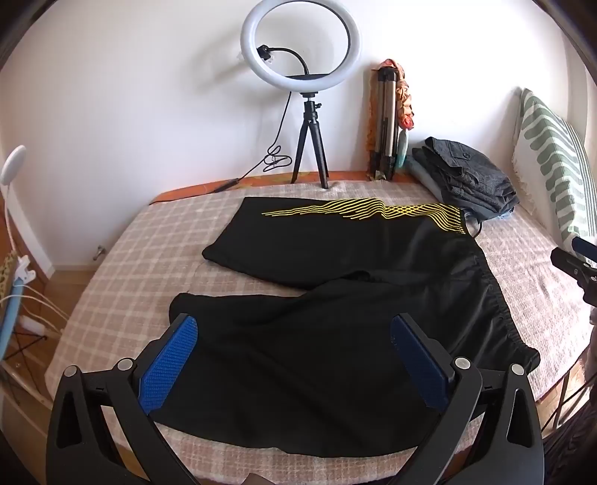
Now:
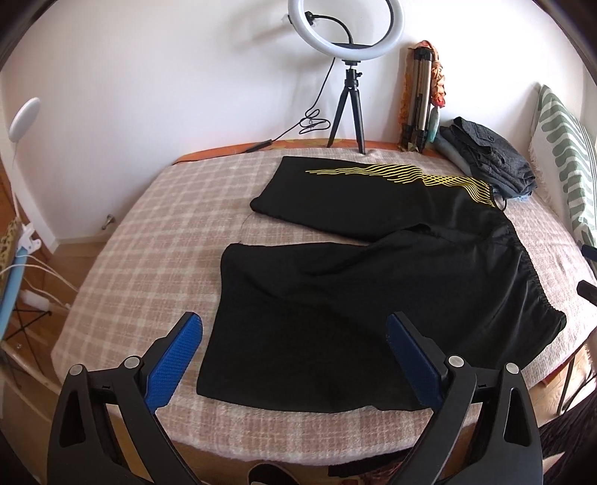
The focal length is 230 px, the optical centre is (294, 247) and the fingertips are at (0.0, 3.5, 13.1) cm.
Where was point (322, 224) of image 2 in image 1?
[264, 272]
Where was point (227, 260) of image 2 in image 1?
[173, 309]
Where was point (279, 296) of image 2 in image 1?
[212, 346]
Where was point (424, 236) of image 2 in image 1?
[362, 283]
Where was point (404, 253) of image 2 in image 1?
[338, 302]
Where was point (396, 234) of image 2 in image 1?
[330, 283]
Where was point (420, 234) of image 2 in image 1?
[357, 281]
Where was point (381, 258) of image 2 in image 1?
[313, 308]
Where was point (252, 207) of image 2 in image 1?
[203, 255]
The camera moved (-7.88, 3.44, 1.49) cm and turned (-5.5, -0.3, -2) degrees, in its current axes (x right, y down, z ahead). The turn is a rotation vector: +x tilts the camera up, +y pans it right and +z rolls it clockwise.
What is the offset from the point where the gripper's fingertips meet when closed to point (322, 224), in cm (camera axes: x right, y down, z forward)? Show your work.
In image 1: (264, 272)
Lens distortion: small
Without the rotation = (264, 272) rotated by (5.5, 0.3, 2) degrees = (265, 249)
Parallax in x = 265 - 322 = -57 px
Pixels from centre = 265 - 294 = -29 px
Depth = (focal length * move right - pixels from centre * move ahead) / parallax = (230 * (-7.88) - (-29) * 1.49) / (-57) = (-1812.4 - (-43.21)) / (-57) = -1769.19 / (-57) = 31.0 cm
Right of the camera = (x - centre x) * depth / focal length = (322 - 294) * 31.0 / 230 = 3.8 cm
Down from the camera = (y - centre y) * depth / focal length = (224 - 247) * 31.0 / 230 = -3.1 cm
From the fingertips = (right, down, depth) - fingertips = (3.8, -3.1, 31.0) - (0.0, 3.5, 13.1) = (3.8, -6.6, 17.9) cm
Between the fingers? no
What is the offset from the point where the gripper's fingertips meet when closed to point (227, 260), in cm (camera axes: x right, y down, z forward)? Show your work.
In image 1: (173, 309)
Lens distortion: too large to triangulate
Depth by eye: about 24.9 cm
Right of the camera: about -7.5 cm
Down from the camera: about 1.4 cm
From the fingertips = (right, down, depth) - fingertips = (-7.5, 1.4, 24.9) - (0.0, 3.5, 13.1) = (-7.5, -2.1, 11.8) cm
Between the fingers? no
